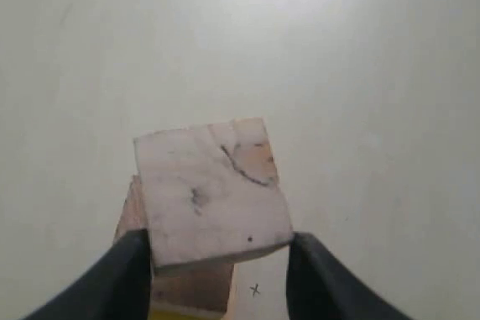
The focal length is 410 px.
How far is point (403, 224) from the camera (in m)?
0.369
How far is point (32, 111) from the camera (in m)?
0.389
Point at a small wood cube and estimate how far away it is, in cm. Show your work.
Position in the image: (216, 206)
Edges: (144, 205), (278, 183)
Apparent size = sqrt((278 - 144)^2 + (205 - 183)^2) = 136 px
Real size ≈ 3.8 cm
Depth = focal length * real size / apparent size = 410 * 3.8 / 136 = 11.5 cm
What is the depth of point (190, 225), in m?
0.111
